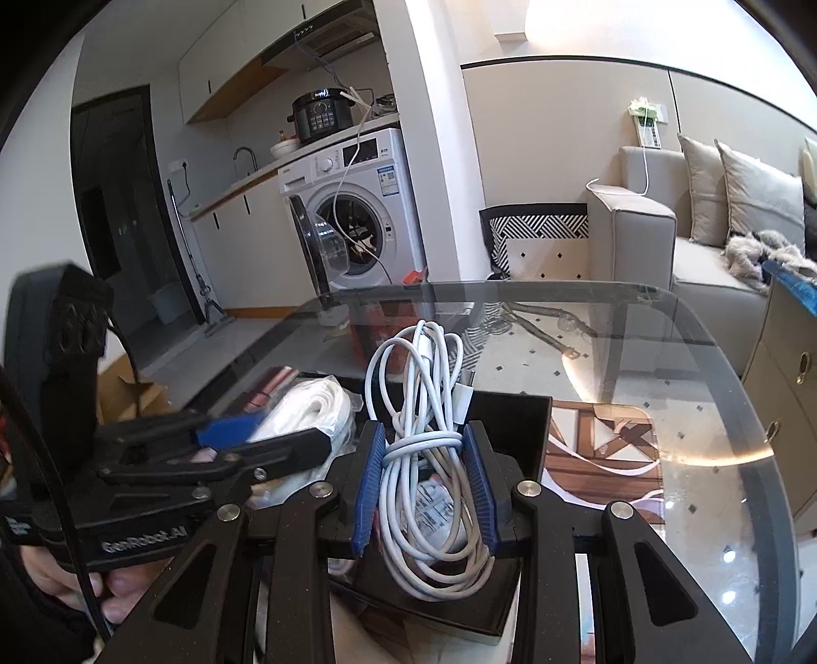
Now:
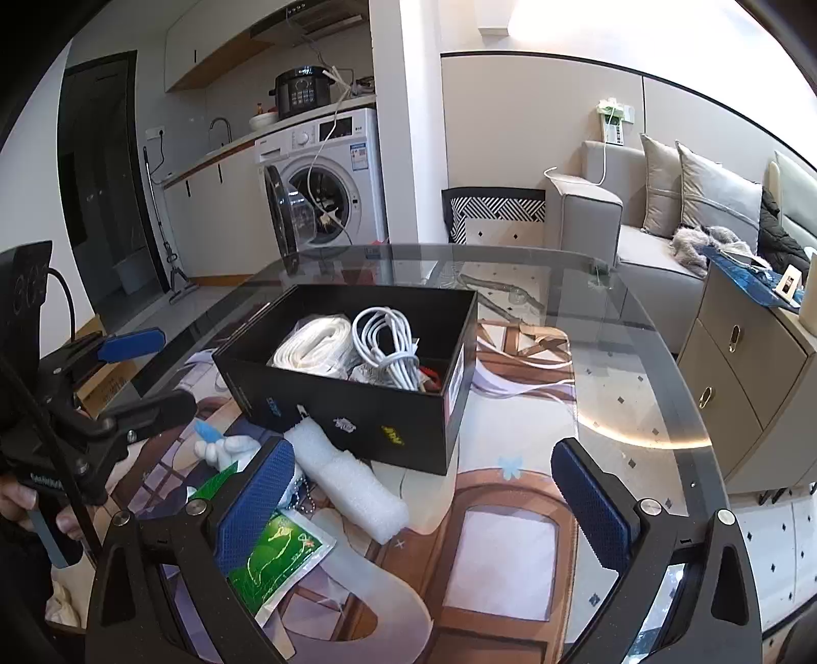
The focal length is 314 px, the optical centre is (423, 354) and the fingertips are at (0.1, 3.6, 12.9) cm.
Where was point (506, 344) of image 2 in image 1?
[580, 438]
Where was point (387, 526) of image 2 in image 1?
out of view
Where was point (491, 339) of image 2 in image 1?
[562, 434]
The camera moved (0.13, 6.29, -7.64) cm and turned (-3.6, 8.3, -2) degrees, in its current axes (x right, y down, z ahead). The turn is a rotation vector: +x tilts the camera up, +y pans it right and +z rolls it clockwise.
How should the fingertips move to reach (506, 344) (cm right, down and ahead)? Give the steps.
Same point in image 1: (580, 438)
Lens distortion: too large to triangulate
Depth ≈ 30.2 cm
Right of the camera ≈ 8.2 cm
Down from the camera ≈ -0.9 cm
From the fingertips = (right, down, depth) − fingertips = (8.2, -0.9, 30.2) − (0.1, 3.6, 12.9) = (8.1, -4.5, 17.3) cm
Between the fingers? no
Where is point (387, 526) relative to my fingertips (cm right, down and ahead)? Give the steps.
Same point in image 1: out of view, so can't triangulate
Depth ≈ 13.6 cm
Right of the camera ≈ -1.8 cm
Down from the camera ≈ 8.4 cm
From the fingertips = (right, down, depth) − fingertips = (-1.8, 8.4, 13.6) − (0.1, 3.6, 12.9) = (-1.9, 4.8, 0.7) cm
Between the fingers? no
